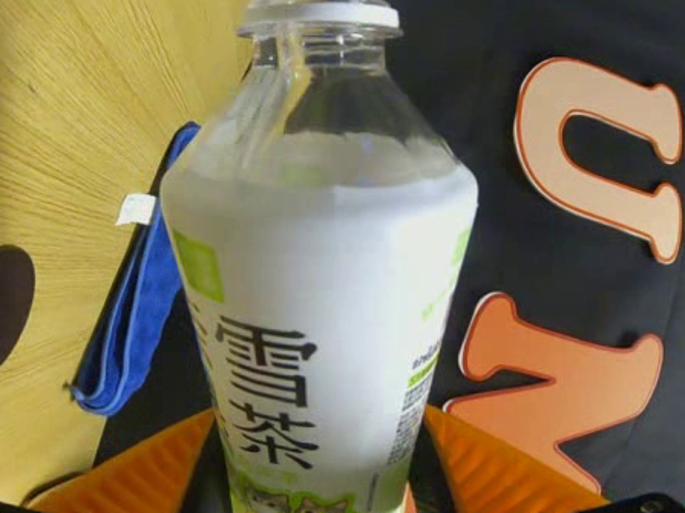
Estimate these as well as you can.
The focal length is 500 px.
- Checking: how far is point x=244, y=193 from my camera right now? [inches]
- ~2.6 in
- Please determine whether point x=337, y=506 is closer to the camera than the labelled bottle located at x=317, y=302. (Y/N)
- N
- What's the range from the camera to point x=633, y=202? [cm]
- ~54.4 cm
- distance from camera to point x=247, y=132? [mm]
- ~73 mm
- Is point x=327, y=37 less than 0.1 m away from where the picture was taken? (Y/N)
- Y
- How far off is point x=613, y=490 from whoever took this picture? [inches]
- ~20.7 in
